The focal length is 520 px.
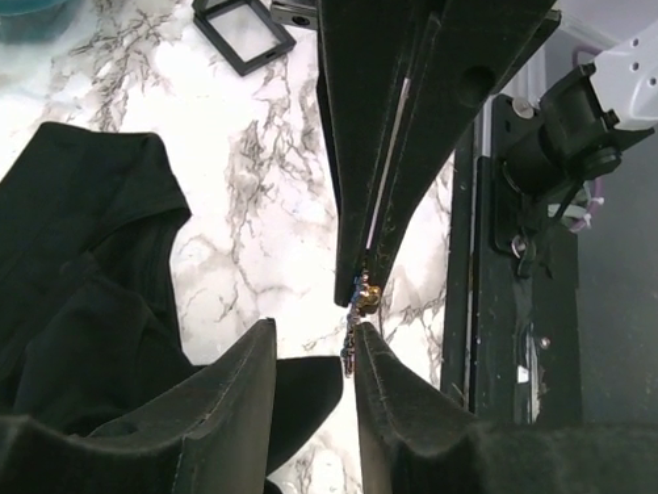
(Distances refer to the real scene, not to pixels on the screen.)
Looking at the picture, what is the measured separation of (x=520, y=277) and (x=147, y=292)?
1.168ft

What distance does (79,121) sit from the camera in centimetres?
40.1

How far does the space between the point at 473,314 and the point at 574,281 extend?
0.137 meters

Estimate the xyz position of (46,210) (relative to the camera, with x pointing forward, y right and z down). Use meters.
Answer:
(0.358, -0.196, -0.025)

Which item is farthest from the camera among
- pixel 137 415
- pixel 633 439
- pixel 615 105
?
pixel 615 105

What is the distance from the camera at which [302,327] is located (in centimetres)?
41.1

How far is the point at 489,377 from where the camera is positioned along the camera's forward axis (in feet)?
1.522

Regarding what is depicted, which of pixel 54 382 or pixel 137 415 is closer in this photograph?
pixel 137 415

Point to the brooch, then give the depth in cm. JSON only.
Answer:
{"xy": [368, 296], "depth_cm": 14.8}

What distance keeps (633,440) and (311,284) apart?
397 millimetres

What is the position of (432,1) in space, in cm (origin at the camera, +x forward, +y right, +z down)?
(10.1, 2.0, -4.8)

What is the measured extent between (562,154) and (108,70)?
39.9 cm

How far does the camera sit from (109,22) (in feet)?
1.444

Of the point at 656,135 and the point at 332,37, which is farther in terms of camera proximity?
the point at 656,135

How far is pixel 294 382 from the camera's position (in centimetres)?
38.4

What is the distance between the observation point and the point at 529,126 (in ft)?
1.930

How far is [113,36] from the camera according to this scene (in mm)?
437

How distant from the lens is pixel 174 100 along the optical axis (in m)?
0.437
